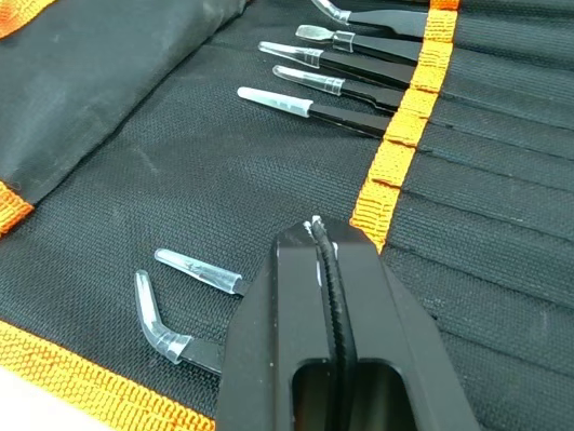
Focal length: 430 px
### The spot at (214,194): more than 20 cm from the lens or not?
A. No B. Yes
A.

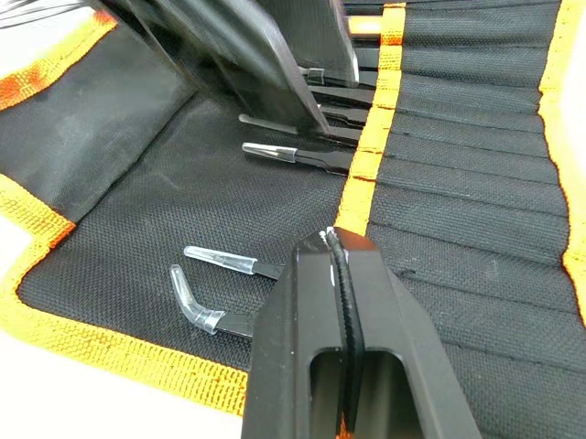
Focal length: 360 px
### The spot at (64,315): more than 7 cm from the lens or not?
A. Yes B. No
A.

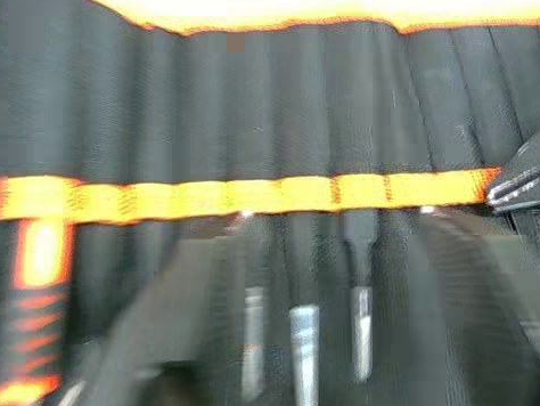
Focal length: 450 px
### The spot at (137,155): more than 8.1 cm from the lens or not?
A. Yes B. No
A.

